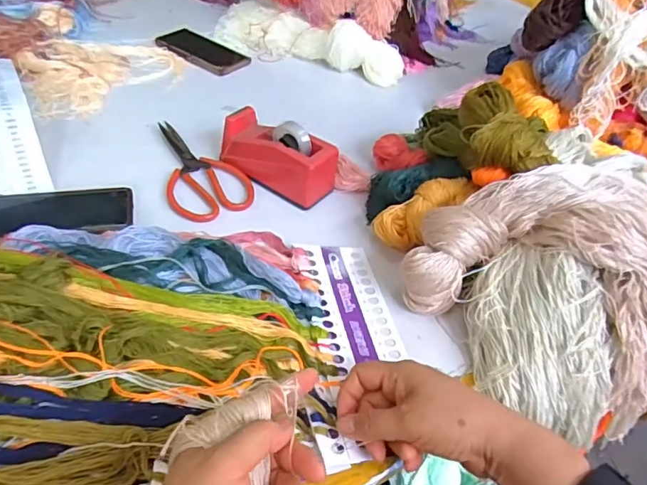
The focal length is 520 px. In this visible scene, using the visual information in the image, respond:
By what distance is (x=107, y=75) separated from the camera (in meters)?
0.785

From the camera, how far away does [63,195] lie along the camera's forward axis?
1.952ft

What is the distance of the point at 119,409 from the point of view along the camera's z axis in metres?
0.400

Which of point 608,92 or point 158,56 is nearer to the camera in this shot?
point 608,92

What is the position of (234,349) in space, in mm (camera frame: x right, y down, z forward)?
(-81, 97, 462)

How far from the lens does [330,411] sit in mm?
437

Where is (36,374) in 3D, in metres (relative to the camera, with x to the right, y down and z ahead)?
(-0.222, 0.102, 0.389)

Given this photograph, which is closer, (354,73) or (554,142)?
(554,142)

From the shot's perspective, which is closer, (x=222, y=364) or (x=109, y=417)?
(x=109, y=417)

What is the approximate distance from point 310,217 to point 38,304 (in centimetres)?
31.9

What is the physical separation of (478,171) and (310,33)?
1.630 feet

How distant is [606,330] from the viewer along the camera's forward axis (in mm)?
484

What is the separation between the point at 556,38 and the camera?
0.697 meters

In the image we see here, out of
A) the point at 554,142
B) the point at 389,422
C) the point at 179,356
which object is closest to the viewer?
the point at 389,422

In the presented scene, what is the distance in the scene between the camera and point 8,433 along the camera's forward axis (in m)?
0.362

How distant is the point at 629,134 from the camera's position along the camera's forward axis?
73.2 cm

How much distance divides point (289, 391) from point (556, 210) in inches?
12.05

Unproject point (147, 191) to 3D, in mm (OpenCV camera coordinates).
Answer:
(-214, -62, 619)

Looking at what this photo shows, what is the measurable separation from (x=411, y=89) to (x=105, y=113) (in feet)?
1.649

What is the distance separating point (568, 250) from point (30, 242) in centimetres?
49.6

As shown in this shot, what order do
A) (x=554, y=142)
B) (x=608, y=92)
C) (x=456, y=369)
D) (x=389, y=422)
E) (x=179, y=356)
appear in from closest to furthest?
(x=389, y=422)
(x=179, y=356)
(x=456, y=369)
(x=554, y=142)
(x=608, y=92)

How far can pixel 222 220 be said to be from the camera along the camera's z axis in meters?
0.604

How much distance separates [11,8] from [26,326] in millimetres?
700
